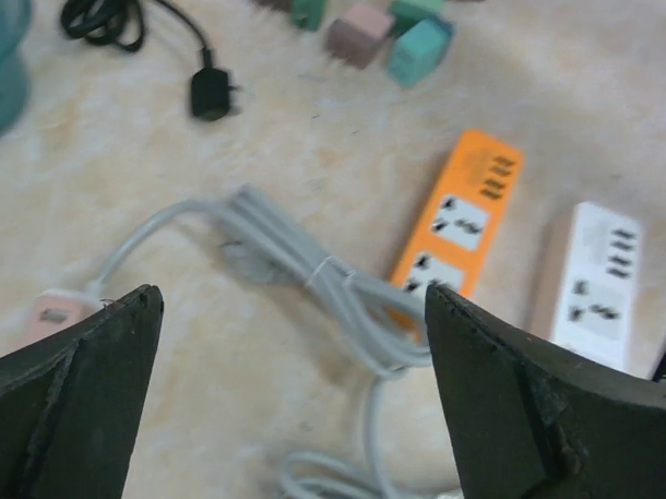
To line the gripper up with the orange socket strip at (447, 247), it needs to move 10.2 centimeters to the right.
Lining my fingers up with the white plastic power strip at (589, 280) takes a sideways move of 19.6 centimeters to the right.
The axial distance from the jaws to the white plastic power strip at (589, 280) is 9.7 centimeters.
